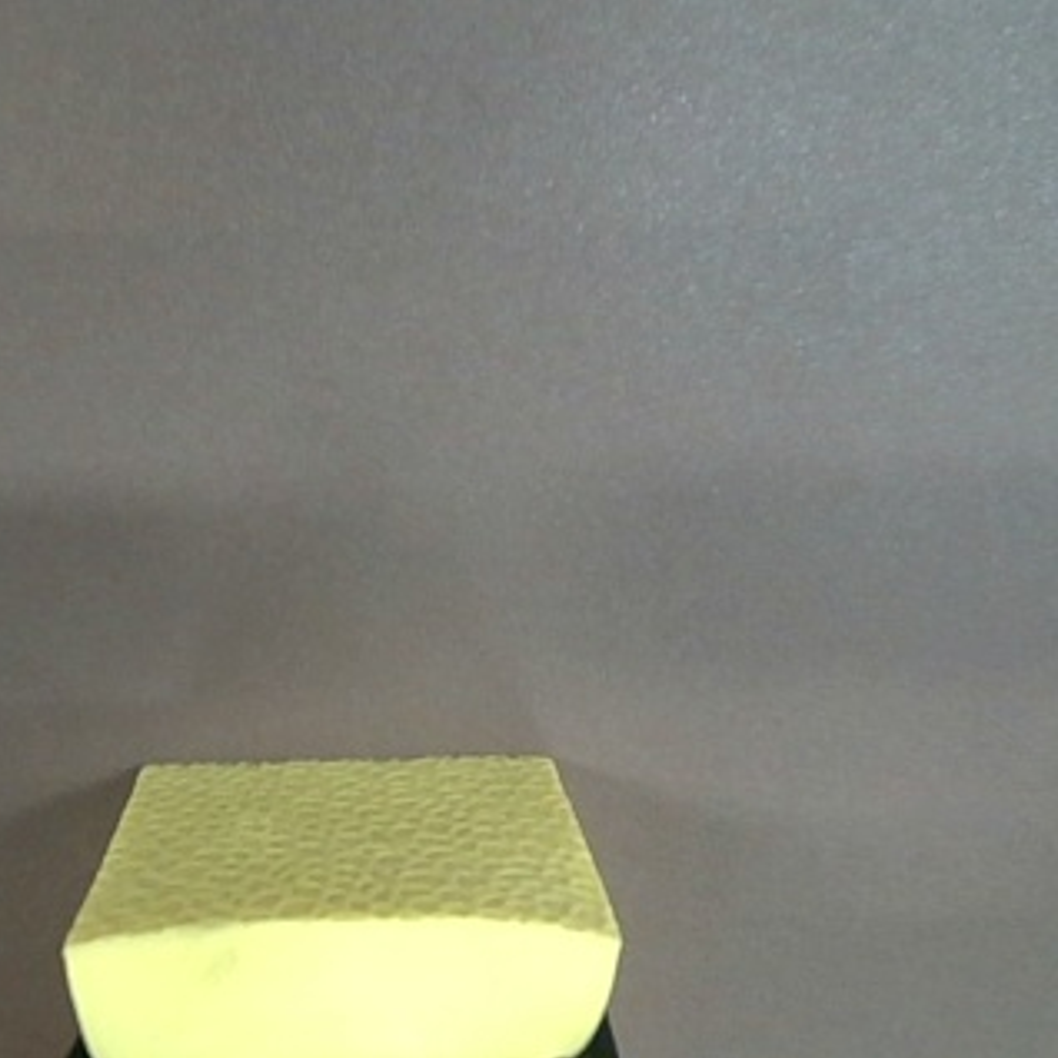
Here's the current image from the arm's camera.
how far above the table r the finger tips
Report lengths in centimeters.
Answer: 3.1 cm
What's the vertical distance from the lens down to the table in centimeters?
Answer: 18.3 cm
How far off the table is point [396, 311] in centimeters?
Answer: 0.0 cm
